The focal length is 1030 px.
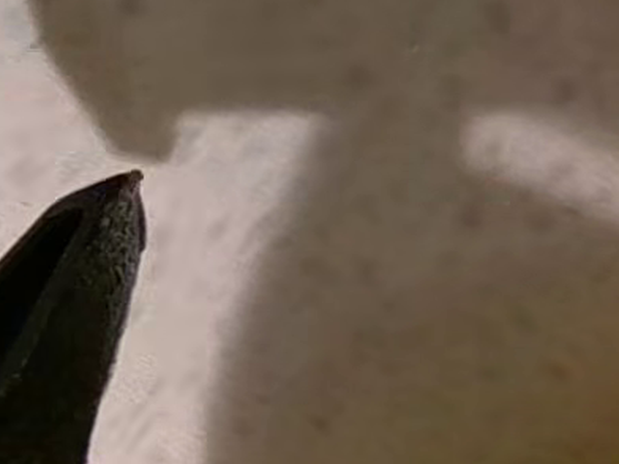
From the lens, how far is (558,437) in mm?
181

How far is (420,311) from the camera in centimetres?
16.8

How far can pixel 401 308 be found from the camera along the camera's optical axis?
16.8 centimetres

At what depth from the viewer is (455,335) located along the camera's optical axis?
170mm

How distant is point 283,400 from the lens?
0.591ft

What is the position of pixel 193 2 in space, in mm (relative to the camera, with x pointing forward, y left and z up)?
(142, 15, 31)

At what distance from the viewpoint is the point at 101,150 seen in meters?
0.154

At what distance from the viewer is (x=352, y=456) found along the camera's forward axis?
0.612ft

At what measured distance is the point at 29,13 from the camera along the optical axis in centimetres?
14.5

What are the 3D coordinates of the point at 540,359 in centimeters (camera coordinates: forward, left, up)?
(17.2, -4.0, -2.2)

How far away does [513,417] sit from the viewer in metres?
0.179
